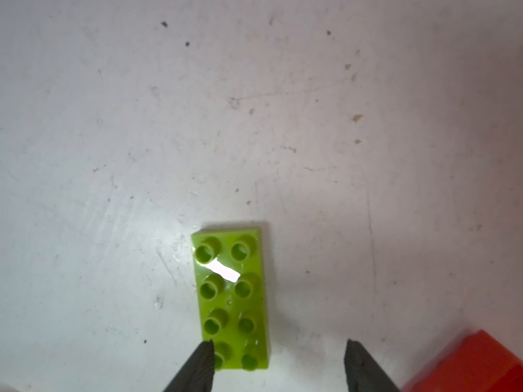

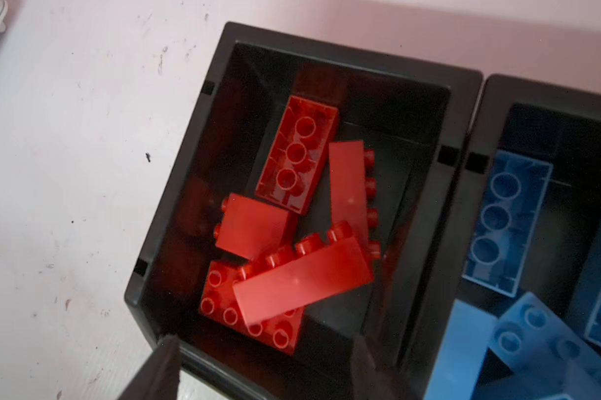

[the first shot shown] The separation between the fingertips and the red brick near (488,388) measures eight centimetres.
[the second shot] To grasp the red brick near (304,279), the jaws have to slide right.
